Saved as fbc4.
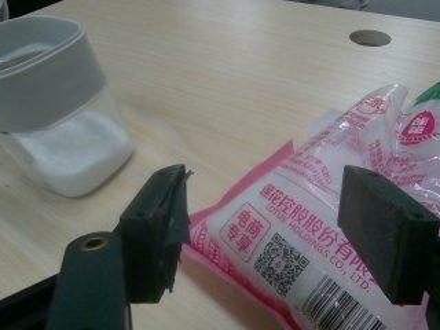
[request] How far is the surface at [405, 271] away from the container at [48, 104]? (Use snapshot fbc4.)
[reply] 19.0 cm
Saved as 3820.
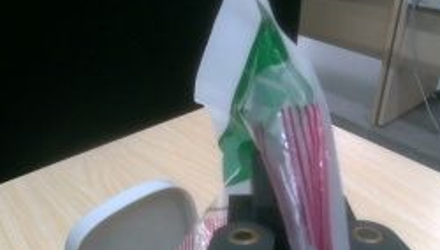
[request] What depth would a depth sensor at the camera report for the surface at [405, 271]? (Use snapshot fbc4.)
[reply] 6.7 cm
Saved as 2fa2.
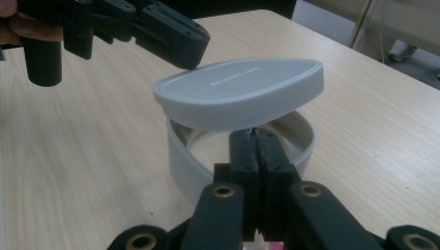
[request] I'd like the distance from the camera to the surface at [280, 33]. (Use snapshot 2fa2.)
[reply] 52.6 cm
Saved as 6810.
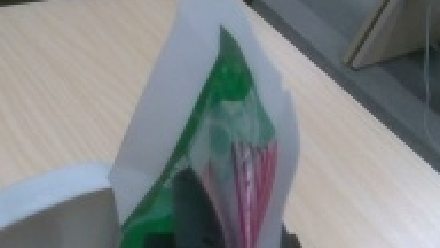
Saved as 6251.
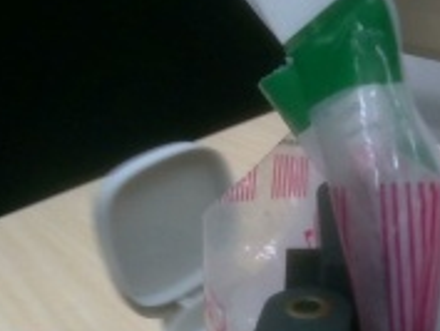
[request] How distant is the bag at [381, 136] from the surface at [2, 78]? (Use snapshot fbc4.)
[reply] 20.9 cm
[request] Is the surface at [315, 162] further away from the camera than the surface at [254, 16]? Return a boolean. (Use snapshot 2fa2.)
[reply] False
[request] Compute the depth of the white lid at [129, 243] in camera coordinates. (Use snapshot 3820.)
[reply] 20.4 cm
